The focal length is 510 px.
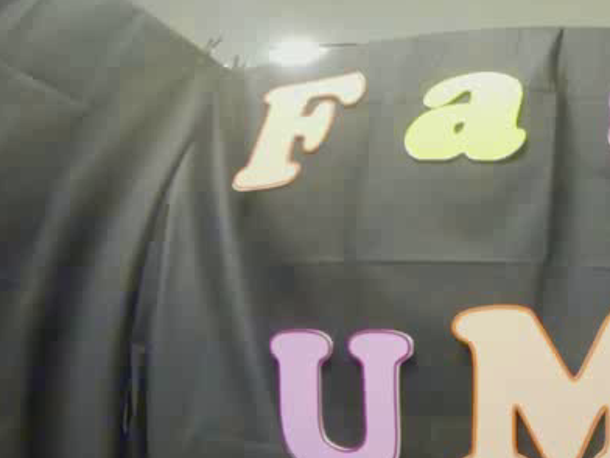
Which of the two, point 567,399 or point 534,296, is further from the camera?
point 534,296

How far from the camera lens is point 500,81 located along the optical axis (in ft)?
3.091

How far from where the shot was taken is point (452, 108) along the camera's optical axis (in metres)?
0.951

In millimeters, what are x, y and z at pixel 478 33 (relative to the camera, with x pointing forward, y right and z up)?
(1033, 326, 517)

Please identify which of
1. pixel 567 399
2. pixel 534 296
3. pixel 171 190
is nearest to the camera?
pixel 567 399

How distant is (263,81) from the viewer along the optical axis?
1283 mm

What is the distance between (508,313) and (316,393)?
365 millimetres

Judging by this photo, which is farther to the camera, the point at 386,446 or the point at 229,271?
the point at 229,271

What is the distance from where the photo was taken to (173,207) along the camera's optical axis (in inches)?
46.00

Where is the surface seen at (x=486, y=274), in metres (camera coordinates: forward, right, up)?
(0.781, 0.298, -0.085)

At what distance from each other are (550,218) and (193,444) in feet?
2.706

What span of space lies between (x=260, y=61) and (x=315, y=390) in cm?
103.5

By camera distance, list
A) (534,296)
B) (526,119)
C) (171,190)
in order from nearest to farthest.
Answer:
(534,296), (526,119), (171,190)

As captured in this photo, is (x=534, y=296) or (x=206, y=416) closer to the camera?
(x=534, y=296)

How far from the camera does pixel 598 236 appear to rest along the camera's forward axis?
2.423 feet

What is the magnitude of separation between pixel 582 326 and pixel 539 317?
74 mm

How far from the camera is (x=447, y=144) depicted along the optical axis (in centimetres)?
91.7

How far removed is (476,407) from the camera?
70.3 cm

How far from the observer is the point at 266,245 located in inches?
39.85

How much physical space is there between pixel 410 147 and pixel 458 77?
0.214 m

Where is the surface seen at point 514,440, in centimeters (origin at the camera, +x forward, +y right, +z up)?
(65.7, 30.6, -37.0)

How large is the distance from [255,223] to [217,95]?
52.9 cm

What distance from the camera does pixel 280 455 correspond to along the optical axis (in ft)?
2.724
